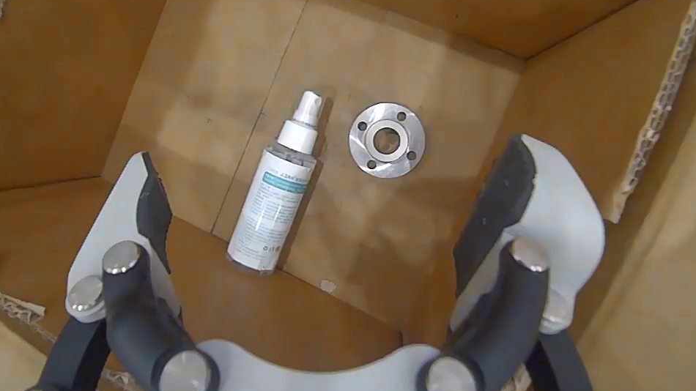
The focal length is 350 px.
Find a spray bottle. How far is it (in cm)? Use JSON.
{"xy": [285, 169], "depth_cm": 24.3}
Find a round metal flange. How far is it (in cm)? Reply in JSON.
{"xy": [386, 137], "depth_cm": 25.7}
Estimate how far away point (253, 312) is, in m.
0.217
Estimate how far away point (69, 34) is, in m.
0.228
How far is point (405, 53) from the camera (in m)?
0.262
